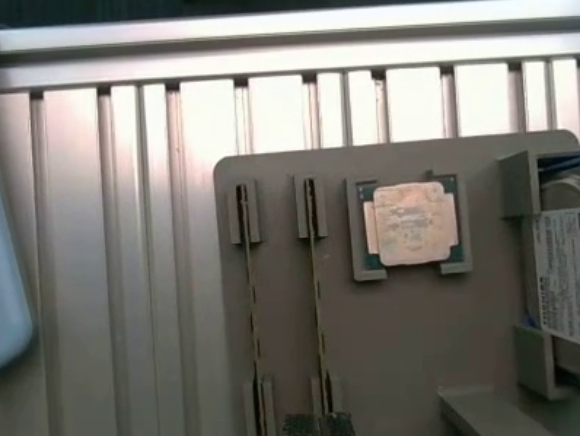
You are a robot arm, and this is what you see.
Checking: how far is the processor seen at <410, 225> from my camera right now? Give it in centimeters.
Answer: Depth: 31.0 cm.
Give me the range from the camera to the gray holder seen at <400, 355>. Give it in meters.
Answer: Roughly 0.320 m from the viewpoint.
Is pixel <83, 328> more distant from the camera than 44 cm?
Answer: no
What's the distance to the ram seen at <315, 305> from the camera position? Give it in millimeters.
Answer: Roughly 317 mm from the viewpoint.
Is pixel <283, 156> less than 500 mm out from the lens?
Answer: yes
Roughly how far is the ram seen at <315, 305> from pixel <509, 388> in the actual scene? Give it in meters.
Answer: They're about 0.119 m apart.
